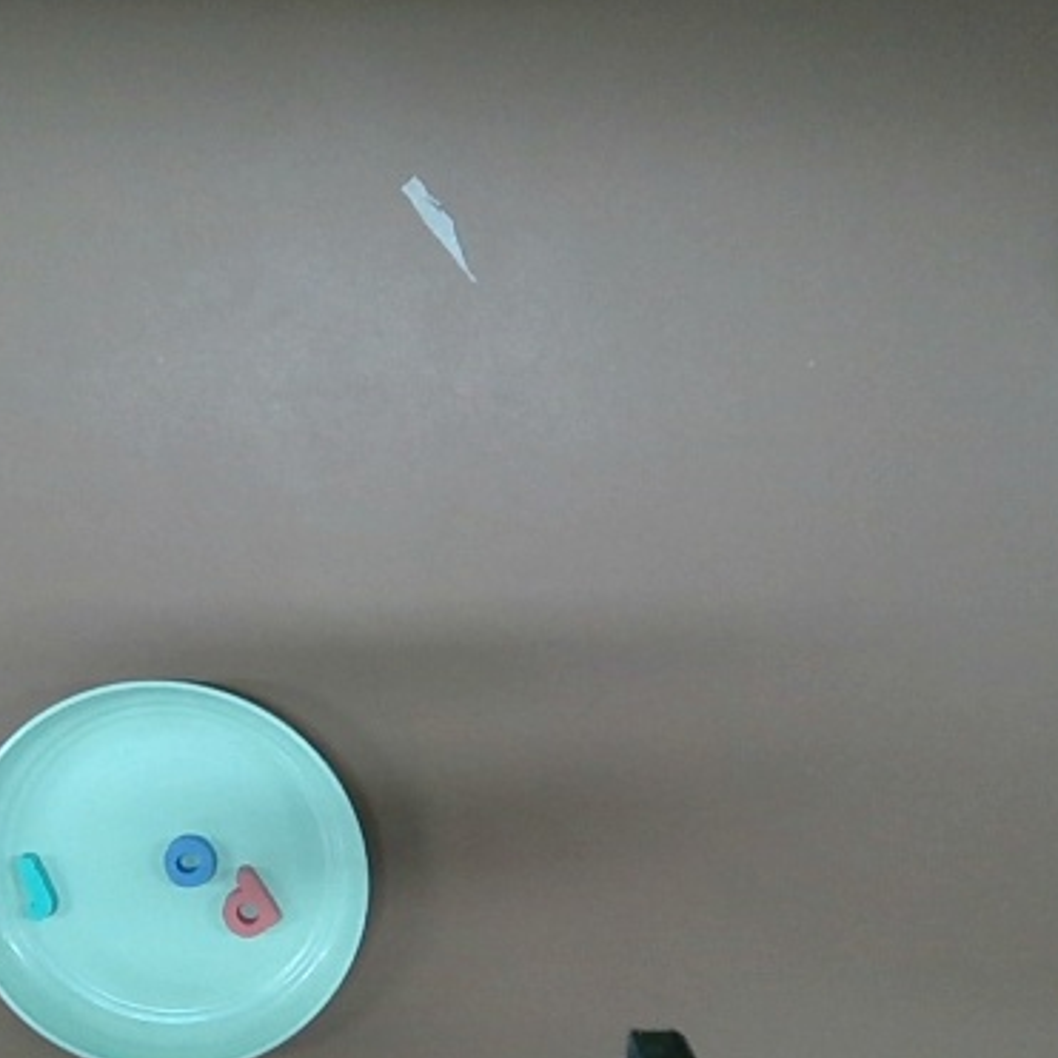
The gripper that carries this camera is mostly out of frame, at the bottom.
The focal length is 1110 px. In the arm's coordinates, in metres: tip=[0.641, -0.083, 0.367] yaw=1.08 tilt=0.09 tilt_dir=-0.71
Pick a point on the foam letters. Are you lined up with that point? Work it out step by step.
Foam letters: at (189, 862)
Where the gripper would land: (367, 630)
Error right in the image ≈ -0.091 m
Error up in the image ≈ -0.113 m
Image right, in the arm's axes = (cos(yaw), sin(yaw)) = (cos(1.08), sin(1.08)) = (0.471, 0.882)
Image up, in the arm's axes = (-sin(yaw), cos(yaw)) = (-0.882, 0.471)
Move = error right * image right + error up * image up = -0.091 * (0.471, 0.882) + (-0.113) * (-0.882, 0.471) = (0.057, -0.133) m
Goal = tip + move = (0.641, -0.083) + (0.057, -0.133) = (0.698, -0.216) m
Distance to move = sqrt(0.057^2 + (-0.133)^2) = 0.145 m
Lined up (within 0.02 m)? 0.145 >= 0.02, so no
